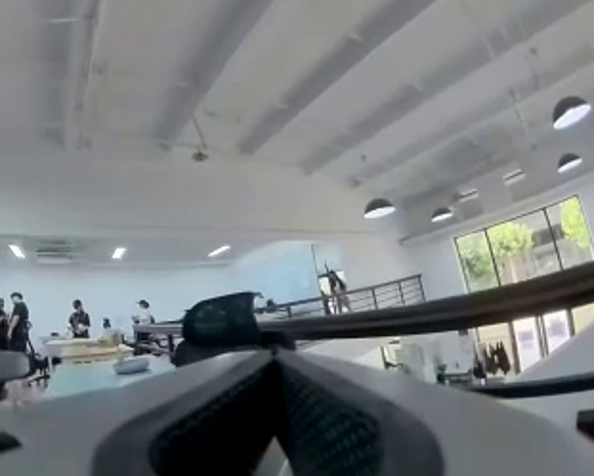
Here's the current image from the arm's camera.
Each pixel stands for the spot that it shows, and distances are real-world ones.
How much is the distance from the spot at pixel (487,35) to the spot at pixel (434,79)? Reply in plain English.
The distance is about 0.98m.
Check if the spot at pixel (434,79) is closer to camera than the spot at pixel (65,69).
nope
What depth does the camera see the spot at pixel (216,165) at? Reply in plain English.
4.65m from the camera.
Tell me the distance between the camera and the spot at pixel (232,64). Reply in plain English.
2.68m, roughly.
what is distance of the spot at pixel (487,35) to the camera
Reply in plain English.
It's roughly 2.90m from the lens.
Quick one: depth of the spot at pixel (438,52)? Reply in plain English.
Close to 3.20m.
